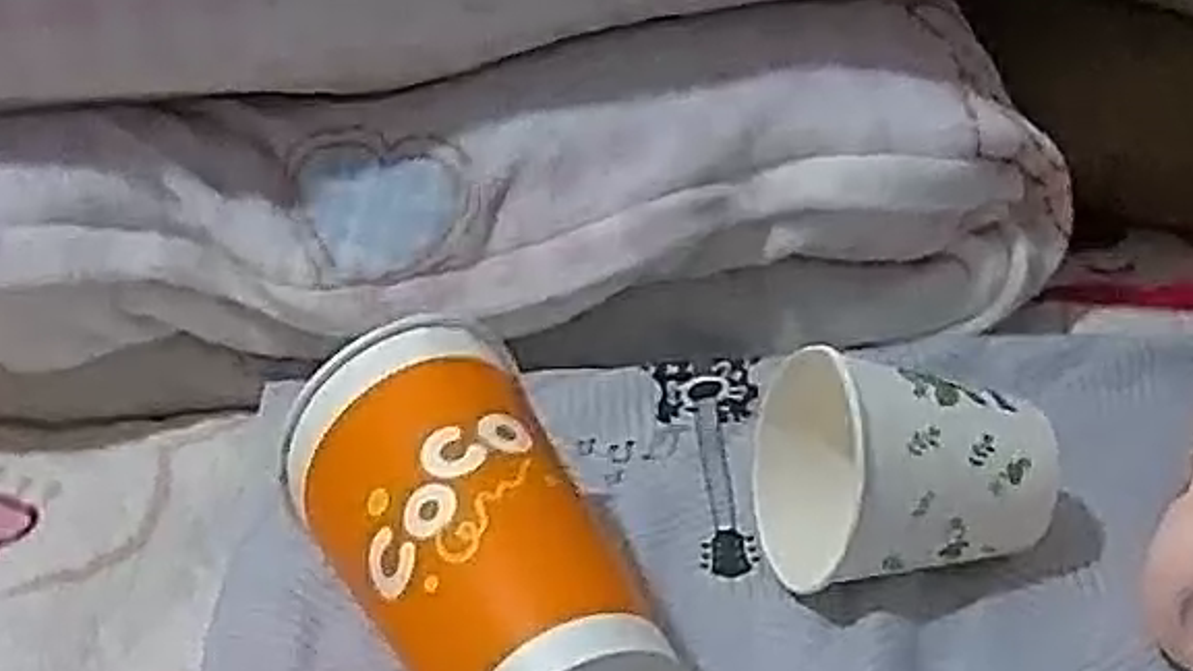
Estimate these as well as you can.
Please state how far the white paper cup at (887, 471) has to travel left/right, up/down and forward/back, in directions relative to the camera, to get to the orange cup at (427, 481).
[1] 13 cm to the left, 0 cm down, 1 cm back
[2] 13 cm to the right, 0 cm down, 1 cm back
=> 1
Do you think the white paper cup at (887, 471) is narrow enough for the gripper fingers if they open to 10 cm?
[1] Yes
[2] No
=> 1
